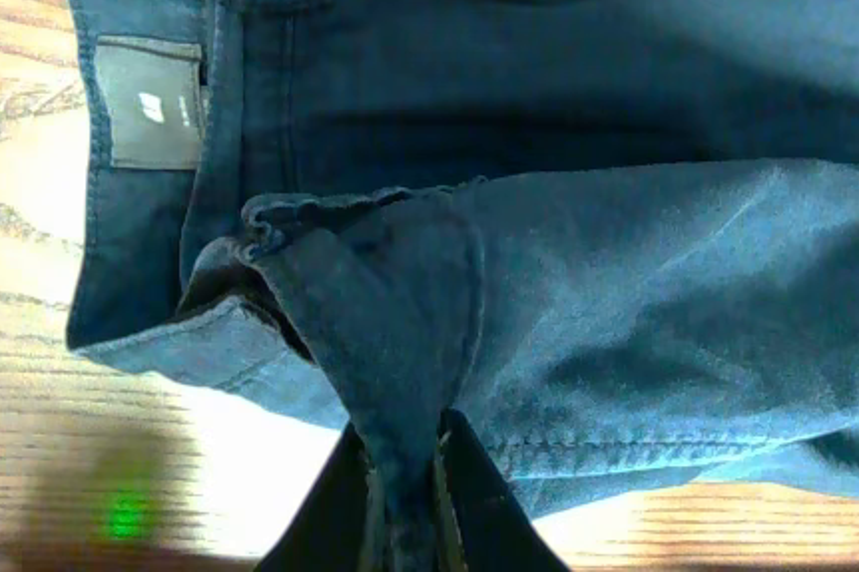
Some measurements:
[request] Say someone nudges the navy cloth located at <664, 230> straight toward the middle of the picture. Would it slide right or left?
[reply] left
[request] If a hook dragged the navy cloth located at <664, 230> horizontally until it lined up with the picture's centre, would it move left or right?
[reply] left
